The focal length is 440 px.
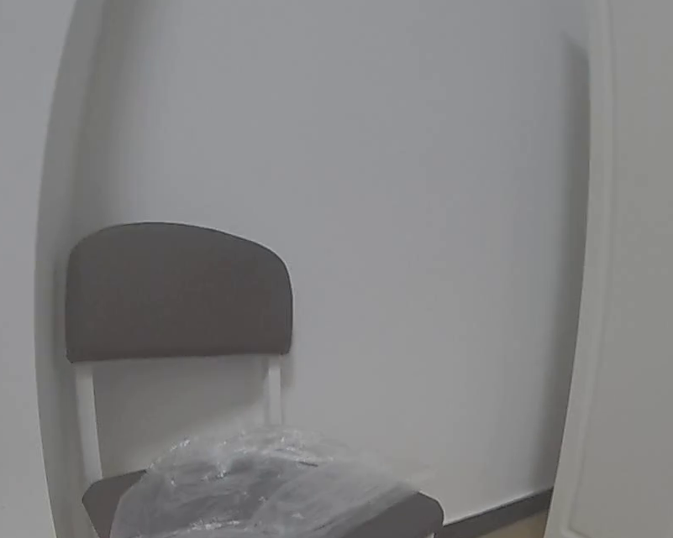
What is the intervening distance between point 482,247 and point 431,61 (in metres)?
0.48

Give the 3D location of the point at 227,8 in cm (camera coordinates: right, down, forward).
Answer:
(-21.7, -51.5, 80.6)

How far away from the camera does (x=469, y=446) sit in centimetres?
106.9

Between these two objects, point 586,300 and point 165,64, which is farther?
point 586,300

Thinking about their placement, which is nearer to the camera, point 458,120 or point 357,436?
point 357,436

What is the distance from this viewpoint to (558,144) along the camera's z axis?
4.027ft

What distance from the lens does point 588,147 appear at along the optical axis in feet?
4.26

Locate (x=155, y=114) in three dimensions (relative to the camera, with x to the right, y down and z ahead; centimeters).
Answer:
(-32.1, -28.1, 74.8)

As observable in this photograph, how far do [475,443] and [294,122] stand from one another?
91.8 centimetres

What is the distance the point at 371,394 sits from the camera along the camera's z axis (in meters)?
0.93

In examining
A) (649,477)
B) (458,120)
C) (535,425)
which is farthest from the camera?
(535,425)

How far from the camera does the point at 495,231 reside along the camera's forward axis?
1102 millimetres

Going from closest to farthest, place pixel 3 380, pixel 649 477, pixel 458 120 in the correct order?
pixel 3 380 < pixel 649 477 < pixel 458 120

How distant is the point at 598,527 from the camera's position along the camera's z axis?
0.80 m

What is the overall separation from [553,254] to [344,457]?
3.133ft

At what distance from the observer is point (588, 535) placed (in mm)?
816

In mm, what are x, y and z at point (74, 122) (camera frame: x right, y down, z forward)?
(-390, -230, 603)

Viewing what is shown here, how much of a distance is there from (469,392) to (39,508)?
96.4 cm

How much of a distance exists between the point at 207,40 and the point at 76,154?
32.1cm

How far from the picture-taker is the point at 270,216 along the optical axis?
83.8 centimetres

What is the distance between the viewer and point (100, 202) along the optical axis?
0.71 m

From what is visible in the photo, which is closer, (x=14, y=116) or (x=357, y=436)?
(x=14, y=116)

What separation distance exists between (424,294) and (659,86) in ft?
2.39
